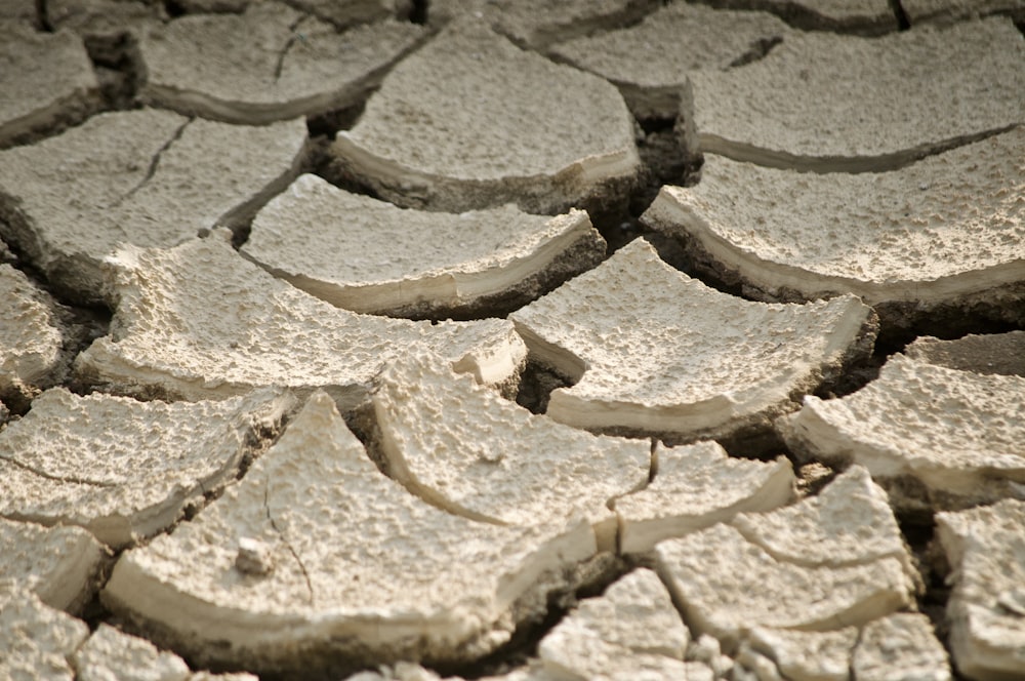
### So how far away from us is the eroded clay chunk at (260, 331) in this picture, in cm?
Roughly 76.3 centimetres.

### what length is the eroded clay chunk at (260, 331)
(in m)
It's 0.180 metres long.

